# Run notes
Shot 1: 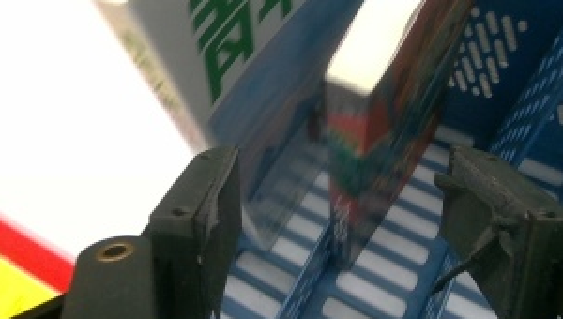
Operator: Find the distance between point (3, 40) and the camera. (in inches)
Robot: 20.2
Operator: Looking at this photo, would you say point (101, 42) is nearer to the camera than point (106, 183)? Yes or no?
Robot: no
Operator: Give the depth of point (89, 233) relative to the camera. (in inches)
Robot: 15.0
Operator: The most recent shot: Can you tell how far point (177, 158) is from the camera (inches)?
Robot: 16.0
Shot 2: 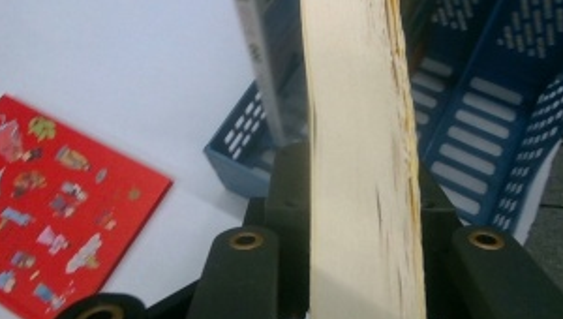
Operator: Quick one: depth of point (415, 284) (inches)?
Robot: 2.6
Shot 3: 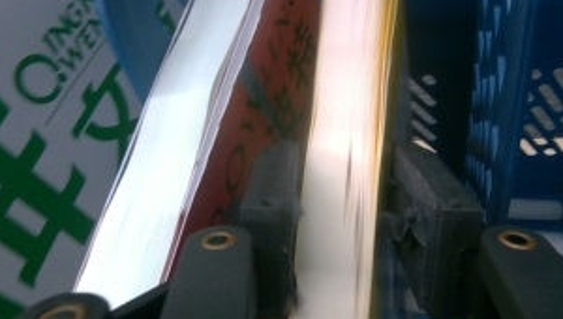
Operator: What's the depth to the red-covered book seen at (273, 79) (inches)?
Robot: 4.5
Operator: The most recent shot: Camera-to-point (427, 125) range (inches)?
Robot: 9.5
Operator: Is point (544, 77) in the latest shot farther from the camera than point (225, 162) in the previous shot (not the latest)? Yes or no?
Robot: no
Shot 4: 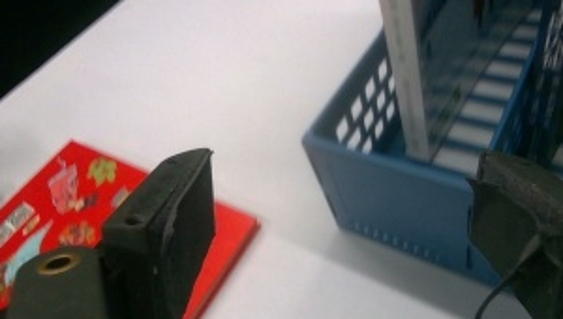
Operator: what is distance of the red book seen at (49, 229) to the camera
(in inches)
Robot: 13.5
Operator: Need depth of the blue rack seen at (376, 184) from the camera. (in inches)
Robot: 7.7
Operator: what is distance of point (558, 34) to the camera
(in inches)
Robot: 6.6
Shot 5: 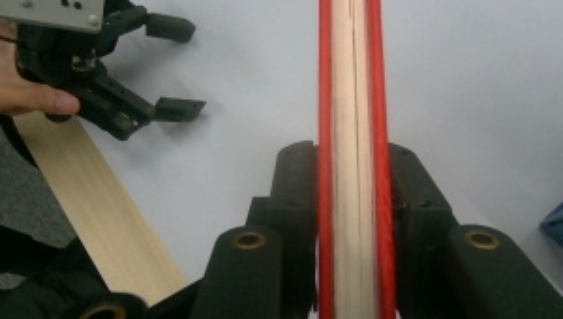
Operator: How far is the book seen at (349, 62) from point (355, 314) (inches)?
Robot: 2.0
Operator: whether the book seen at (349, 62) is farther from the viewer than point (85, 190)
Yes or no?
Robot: no
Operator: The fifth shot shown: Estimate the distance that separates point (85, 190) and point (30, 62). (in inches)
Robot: 5.6
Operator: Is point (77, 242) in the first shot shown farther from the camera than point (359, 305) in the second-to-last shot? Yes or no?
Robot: yes
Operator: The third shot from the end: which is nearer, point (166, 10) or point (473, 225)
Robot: point (473, 225)
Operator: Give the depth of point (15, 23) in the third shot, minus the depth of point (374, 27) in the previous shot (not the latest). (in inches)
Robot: -10.5
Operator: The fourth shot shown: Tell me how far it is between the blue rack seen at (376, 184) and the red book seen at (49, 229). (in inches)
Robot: 11.0
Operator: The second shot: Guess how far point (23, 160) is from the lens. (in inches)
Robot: 17.9
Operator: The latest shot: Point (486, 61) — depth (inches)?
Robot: 12.4
